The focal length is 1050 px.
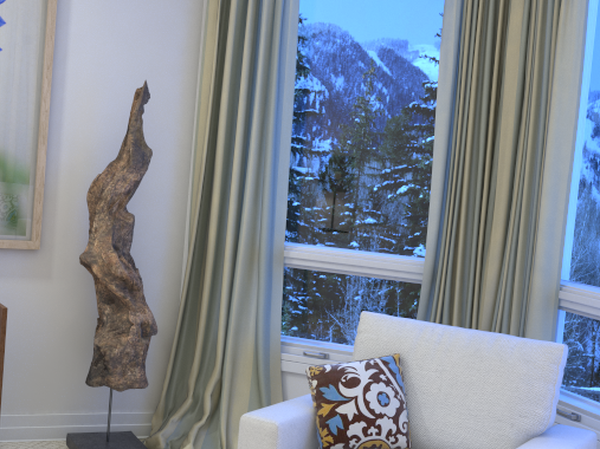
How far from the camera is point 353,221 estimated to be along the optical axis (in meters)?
3.99

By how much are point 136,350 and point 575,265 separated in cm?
156

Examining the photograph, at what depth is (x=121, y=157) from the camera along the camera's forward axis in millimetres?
3810

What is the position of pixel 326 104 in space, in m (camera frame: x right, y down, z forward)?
(0.10, -0.46, 4.01)

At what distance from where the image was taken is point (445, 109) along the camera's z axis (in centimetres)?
373

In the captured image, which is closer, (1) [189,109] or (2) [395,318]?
(2) [395,318]

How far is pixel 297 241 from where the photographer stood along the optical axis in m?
4.06

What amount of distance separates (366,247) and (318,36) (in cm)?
83

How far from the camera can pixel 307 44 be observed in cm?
402

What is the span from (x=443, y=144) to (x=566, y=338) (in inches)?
31.7

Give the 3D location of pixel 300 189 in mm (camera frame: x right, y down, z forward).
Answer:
(-1, -135, 4053)

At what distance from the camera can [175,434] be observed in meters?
3.97

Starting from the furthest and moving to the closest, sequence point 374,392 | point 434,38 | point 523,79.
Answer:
point 434,38 > point 523,79 > point 374,392

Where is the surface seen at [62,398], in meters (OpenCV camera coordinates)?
(-0.91, 0.67, 3.99)

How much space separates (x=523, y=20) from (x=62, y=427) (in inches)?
88.9

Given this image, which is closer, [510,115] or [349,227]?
[510,115]

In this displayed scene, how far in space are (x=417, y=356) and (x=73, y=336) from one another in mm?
1518

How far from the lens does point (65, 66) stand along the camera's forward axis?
3.87m

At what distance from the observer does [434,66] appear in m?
3.87

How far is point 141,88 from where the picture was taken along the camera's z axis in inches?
150

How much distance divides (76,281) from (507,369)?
177 cm

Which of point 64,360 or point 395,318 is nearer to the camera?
point 395,318

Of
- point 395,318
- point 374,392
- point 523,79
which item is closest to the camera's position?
point 374,392
